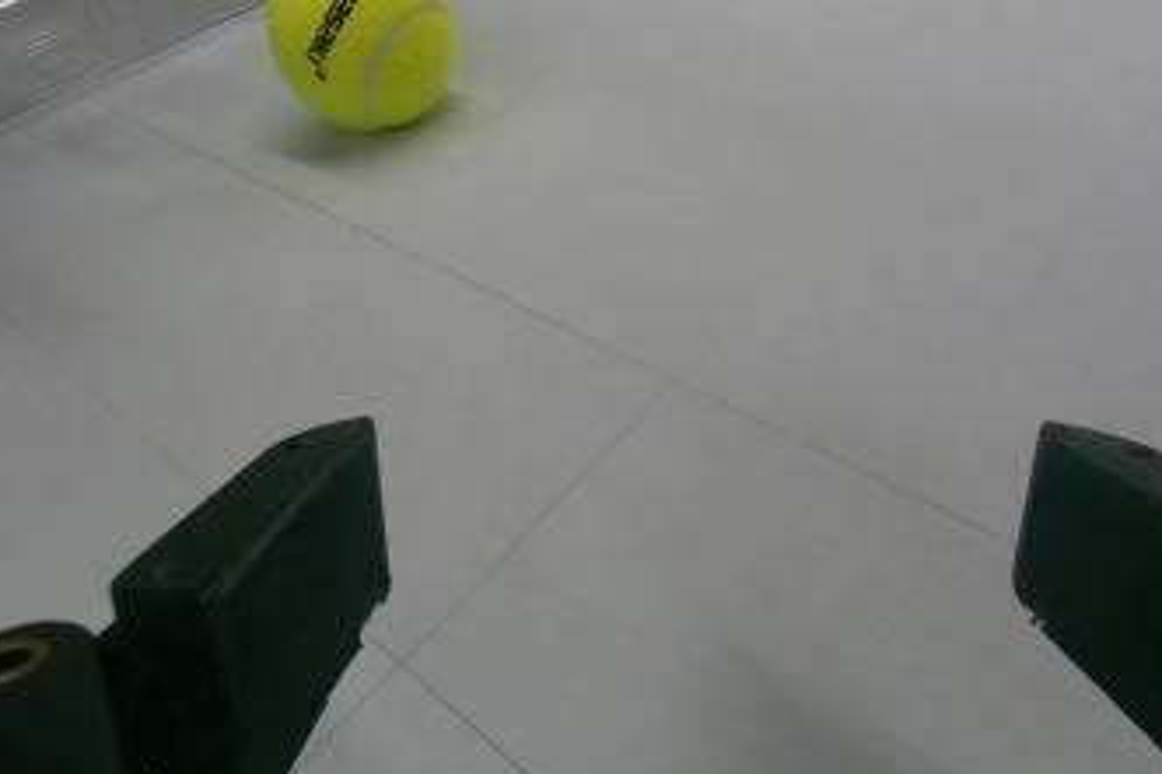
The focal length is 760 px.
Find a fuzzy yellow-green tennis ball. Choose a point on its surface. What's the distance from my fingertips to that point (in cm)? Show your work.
Where the fingertips would meet: pixel (688, 464), depth: about 11.2 cm
Fuzzy yellow-green tennis ball: pixel (365, 50), depth: about 26.2 cm
Ahead = object depth - fingertip depth = 26.2 - 11.2 = 15.0 cm
Right of the fingertips: about -10.0 cm
Down from the fingertips: about -13.4 cm
Straight-line distance = sqrt(ahead^2 + right^2 + down^2) = sqrt(15.0^2 + (-10.0)^2 + (-13.4)^2) = 22.5 cm
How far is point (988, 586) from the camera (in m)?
0.153
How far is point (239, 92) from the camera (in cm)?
33.6
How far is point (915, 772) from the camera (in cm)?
13.2
